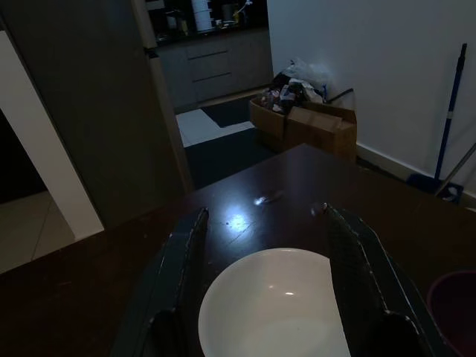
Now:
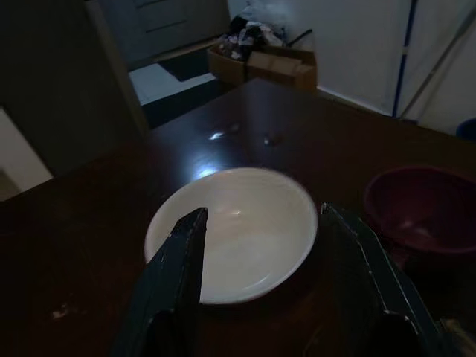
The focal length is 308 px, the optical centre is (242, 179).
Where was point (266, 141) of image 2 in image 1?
[313, 212]
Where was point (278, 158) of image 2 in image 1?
[323, 232]
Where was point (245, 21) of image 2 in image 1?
[288, 78]
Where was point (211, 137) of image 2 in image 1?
[256, 202]
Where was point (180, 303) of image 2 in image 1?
on the gripper
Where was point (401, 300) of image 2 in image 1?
on the gripper
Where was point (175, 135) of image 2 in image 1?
[220, 196]
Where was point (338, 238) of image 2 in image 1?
on the gripper
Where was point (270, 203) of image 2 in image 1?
[317, 287]
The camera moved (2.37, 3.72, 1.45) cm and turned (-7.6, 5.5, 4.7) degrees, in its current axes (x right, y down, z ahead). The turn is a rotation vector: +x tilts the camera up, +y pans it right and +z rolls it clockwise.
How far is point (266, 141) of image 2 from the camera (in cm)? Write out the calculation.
Match in image 1: (313, 212)
Lens distortion: small
With the camera's turn undone = (313, 212) rotated by (7.6, -5.5, -4.7) degrees = (283, 166)
Disparity in y = 166 − 141 = 25 px
Pixels from centre = 166 − 179 = -13 px
Depth = (focal length × move down − pixels from centre × move ahead) ÷ disparity = (308 × 3.72 − (-13) × 1.45) ÷ 25 = (1145.76 − (-18.85)) ÷ 25 = 1164.61 ÷ 25 = 46.6 cm
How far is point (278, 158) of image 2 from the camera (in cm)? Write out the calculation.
Match in image 1: (323, 232)
Lens distortion: small
With the camera's turn undone = (323, 232) rotated by (7.6, -5.5, -4.7) degrees = (294, 185)
Disparity in y = 185 − 158 = 27 px
Pixels from centre = 185 − 179 = 6 px
Depth = (focal length × move down − pixels from centre × move ahead) ÷ disparity = (308 × 3.72 − 6 × 1.45) ÷ 27 = (1145.76 − 8.7) ÷ 27 = 1137.06 ÷ 27 = 42.1 cm
